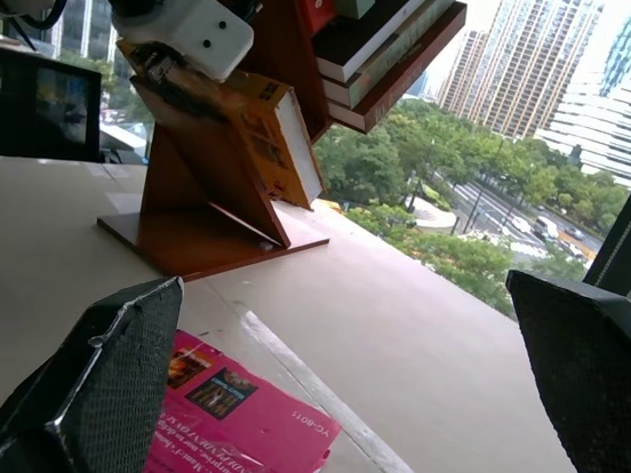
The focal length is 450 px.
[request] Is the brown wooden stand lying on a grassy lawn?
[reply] No, the brown wooden stand is on a pale, flat surface.
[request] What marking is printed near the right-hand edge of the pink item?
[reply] The code "YC-8011"
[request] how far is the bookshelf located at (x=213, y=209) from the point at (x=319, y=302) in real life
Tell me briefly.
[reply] I'd say 0.237 metres.
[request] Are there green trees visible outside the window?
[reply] Yes, there are green trees visible outside.
